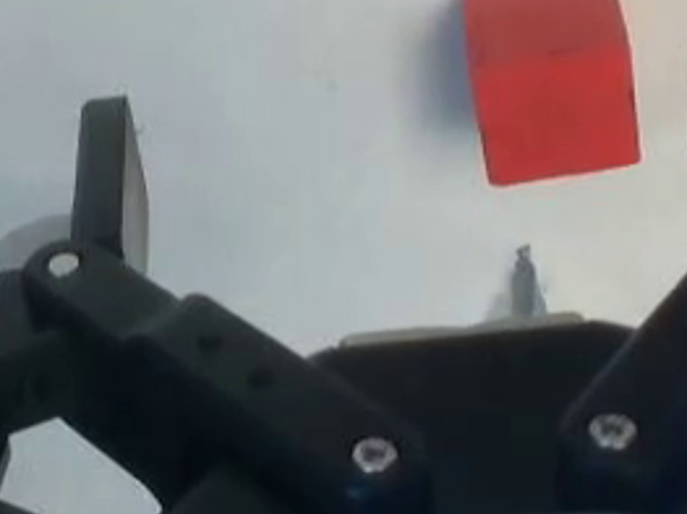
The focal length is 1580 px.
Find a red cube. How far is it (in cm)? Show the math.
Position in the image: (549, 66)
Endpoints: (465, 91), (630, 59)
Size in pixels = √((630 − 465)² + (91 − 59)²) = 168 px
True size ≈ 5.0 cm
Depth = focal length × true size ÷ size in pixels = 1580 × 5.0 ÷ 168 = 47.0 cm
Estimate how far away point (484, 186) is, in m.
0.587
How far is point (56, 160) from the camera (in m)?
0.589
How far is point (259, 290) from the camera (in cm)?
62.7
